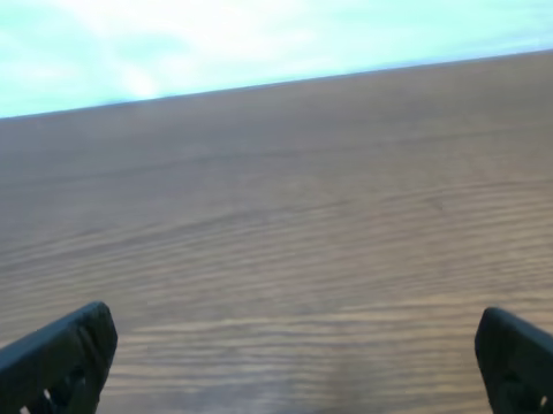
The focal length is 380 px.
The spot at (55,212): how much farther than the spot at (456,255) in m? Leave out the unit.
0.113
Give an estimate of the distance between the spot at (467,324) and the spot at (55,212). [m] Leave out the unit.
0.432
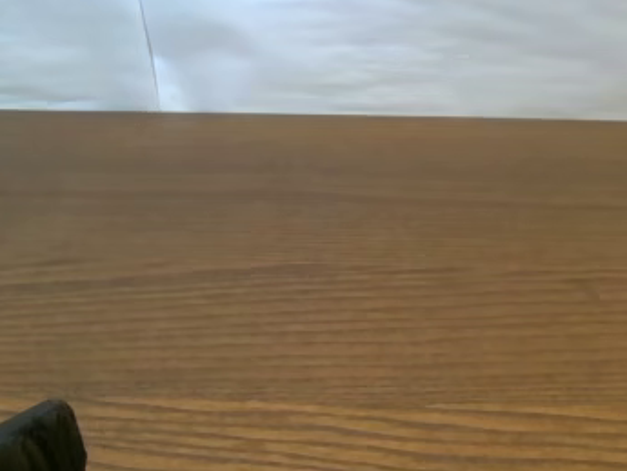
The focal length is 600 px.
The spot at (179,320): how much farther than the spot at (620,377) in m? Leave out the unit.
0.059
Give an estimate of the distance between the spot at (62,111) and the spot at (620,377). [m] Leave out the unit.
0.585
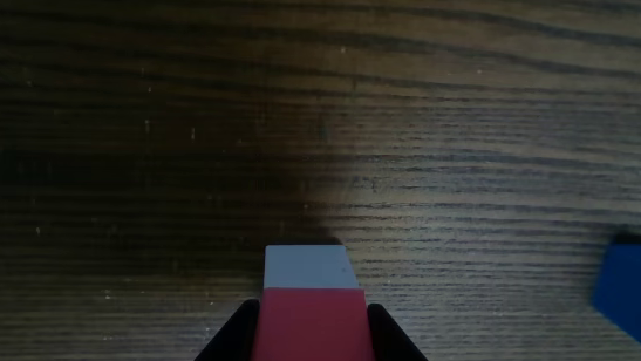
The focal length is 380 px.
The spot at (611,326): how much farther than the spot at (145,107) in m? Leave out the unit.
0.042
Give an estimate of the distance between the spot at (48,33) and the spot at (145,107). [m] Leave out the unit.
0.030
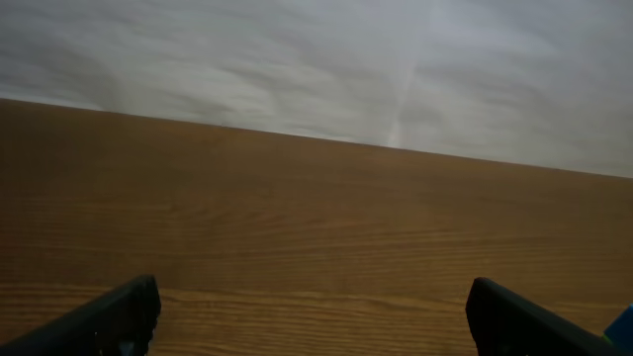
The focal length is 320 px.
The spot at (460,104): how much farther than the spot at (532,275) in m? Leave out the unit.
0.232
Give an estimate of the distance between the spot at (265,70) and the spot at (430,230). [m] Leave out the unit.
0.359
